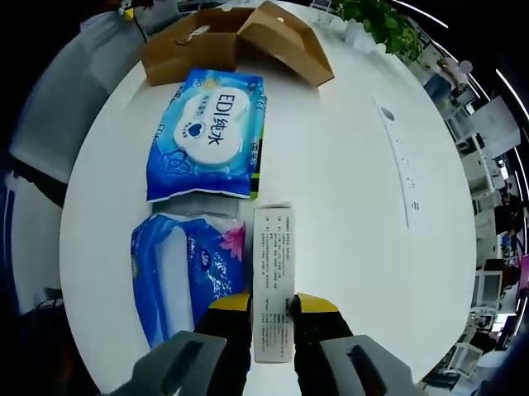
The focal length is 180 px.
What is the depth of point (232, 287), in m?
0.118
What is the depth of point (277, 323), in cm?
9.5
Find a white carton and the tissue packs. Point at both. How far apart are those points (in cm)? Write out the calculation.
White carton: at (273, 280), depth: about 10.3 cm
Tissue packs: at (202, 157), depth: about 14.6 cm
Gap in the image plane: about 11.3 cm
Depth gap = 14.6 - 10.3 = 4.3 cm
Distance = sqrt(gap in the image plane^2 + depth gap^2) = sqrt(11.3^2 + 4.3^2) = 12.1 cm
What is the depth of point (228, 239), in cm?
12.9
